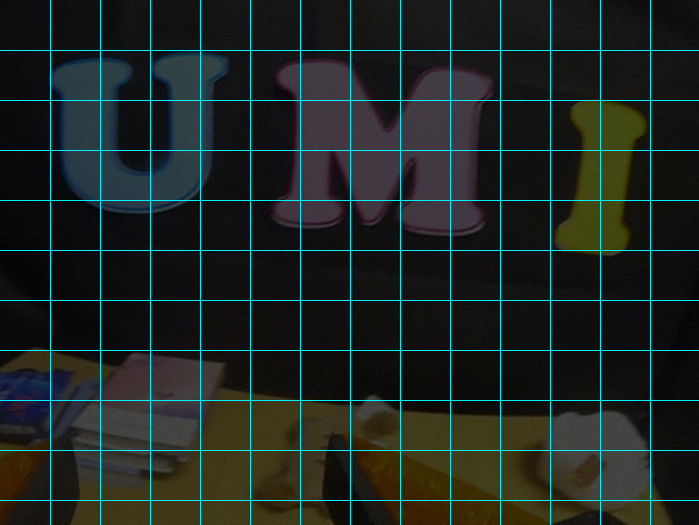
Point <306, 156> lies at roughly eight hundred forty-two millimetres from the camera.
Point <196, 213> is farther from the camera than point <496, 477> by one hundred ninety-nine millimetres.
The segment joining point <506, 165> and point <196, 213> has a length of five hundred sixty-two millimetres.
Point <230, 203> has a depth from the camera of eight hundred sixty-eight millimetres.
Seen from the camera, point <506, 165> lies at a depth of eight hundred forty-seven millimetres.
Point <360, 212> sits eight hundred sixty-eight millimetres from the camera.
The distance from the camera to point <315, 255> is eight hundred eighty-nine millimetres.
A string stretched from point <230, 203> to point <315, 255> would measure one hundred eighty-four millimetres.
